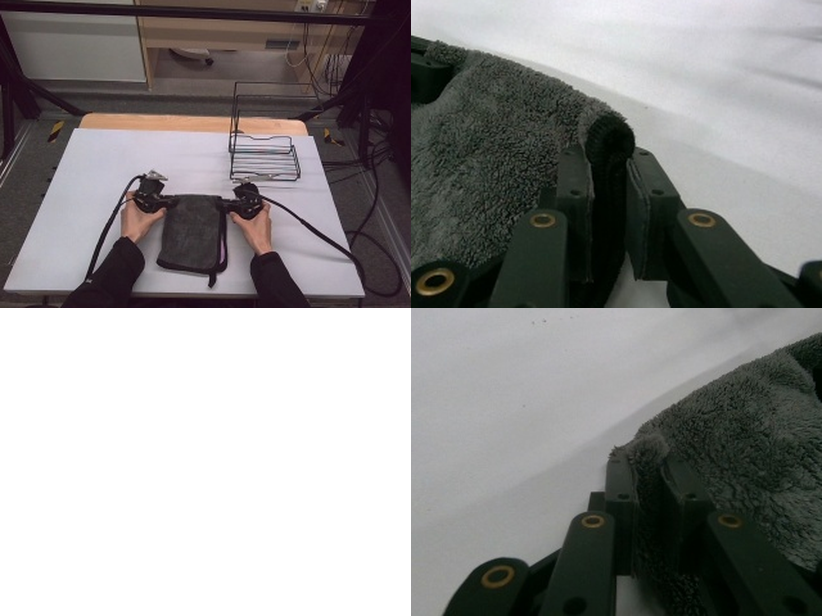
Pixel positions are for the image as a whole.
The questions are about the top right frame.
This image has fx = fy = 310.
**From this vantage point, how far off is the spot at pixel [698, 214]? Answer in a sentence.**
The depth is 7.2 cm.

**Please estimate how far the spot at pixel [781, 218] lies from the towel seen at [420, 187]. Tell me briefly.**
Estimated: 12.8 cm.

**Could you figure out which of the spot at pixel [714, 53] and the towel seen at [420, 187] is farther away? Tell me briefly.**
The spot at pixel [714, 53], by depth.

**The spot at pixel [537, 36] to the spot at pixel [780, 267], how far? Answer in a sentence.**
That's roughly 15.8 cm.

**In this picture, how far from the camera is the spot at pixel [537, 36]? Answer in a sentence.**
That's 17.4 cm.

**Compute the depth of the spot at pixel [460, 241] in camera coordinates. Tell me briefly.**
Depth: 9.0 cm.

